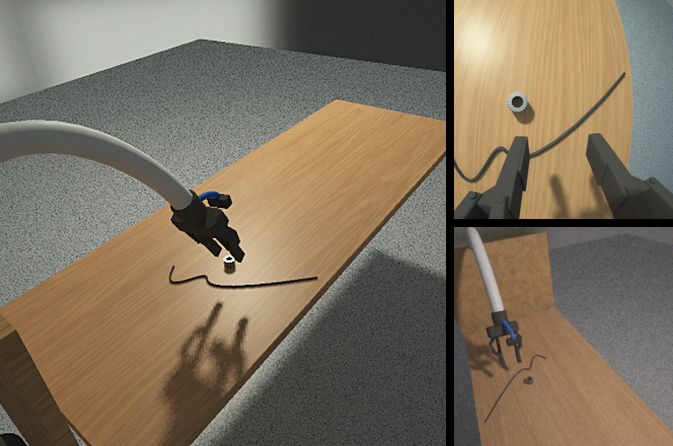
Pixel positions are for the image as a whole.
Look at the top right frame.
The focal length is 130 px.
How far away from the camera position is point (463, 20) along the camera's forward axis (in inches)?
6.65

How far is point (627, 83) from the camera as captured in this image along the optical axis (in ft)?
0.839

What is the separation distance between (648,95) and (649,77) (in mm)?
254

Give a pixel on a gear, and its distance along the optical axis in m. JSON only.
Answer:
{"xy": [517, 96], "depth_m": 0.174}

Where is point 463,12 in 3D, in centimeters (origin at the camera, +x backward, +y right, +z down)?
(-16.9, -20.4, -20.9)

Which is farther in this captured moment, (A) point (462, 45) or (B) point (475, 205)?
(A) point (462, 45)

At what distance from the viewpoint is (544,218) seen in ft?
0.594

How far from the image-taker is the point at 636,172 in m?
1.247

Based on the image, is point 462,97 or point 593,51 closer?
point 462,97

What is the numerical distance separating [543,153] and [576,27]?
0.809 feet

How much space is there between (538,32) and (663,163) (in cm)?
213.1

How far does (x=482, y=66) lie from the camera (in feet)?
0.582

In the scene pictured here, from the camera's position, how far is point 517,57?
19.6 centimetres

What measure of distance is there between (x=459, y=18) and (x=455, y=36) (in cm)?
5.2

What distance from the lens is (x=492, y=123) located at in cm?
17.6

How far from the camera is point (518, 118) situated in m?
0.188

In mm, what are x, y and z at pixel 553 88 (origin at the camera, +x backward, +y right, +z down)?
(-208, -17, -33)
